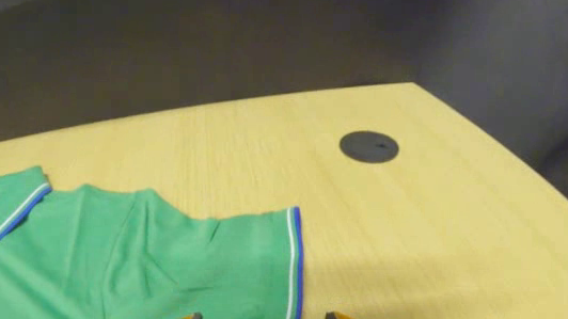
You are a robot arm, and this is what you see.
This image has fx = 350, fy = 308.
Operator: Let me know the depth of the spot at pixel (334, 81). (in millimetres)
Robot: 401 millimetres
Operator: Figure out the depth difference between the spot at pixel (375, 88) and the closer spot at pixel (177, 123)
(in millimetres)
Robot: 56 millimetres
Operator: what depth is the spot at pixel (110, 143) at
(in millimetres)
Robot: 323 millimetres
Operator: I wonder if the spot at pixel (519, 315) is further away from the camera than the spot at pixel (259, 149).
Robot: no
